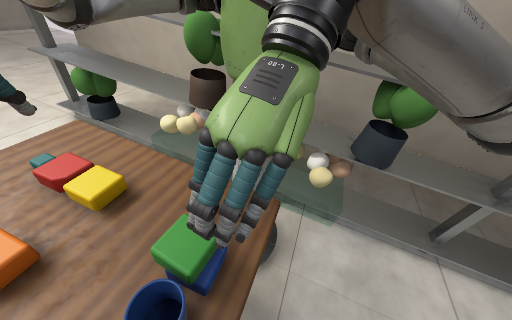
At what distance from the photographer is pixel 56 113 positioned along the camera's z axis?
2.001 metres

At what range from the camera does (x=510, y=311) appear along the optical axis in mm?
1240

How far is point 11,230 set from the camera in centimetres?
41.4

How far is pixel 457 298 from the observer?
1.248 m

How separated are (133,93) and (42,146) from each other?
2.323 m

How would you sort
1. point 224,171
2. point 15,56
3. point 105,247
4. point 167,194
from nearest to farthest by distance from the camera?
point 224,171 < point 105,247 < point 167,194 < point 15,56

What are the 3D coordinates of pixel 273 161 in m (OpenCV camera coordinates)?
(0.013, 0.001, 0.144)

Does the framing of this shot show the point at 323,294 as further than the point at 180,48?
No

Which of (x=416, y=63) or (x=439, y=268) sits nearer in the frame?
(x=416, y=63)

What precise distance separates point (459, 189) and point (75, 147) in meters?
1.752

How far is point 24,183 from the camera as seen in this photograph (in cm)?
49.9

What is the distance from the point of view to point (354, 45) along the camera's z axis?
45.4 centimetres

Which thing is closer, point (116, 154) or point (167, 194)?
point (167, 194)

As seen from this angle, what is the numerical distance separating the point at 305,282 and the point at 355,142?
881 millimetres

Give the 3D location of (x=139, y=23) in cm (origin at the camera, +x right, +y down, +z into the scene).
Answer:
(-171.1, -200.5, 290.5)

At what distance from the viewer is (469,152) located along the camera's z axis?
2342 millimetres

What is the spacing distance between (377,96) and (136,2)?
1.038 meters

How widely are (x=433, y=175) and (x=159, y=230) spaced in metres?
1.428

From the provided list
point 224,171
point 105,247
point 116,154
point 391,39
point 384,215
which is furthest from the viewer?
point 384,215

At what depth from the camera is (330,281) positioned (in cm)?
120.4

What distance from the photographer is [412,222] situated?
148.5 cm

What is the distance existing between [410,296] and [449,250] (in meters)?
0.453

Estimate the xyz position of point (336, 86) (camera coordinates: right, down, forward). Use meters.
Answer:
(0.996, -0.910, 2.448)
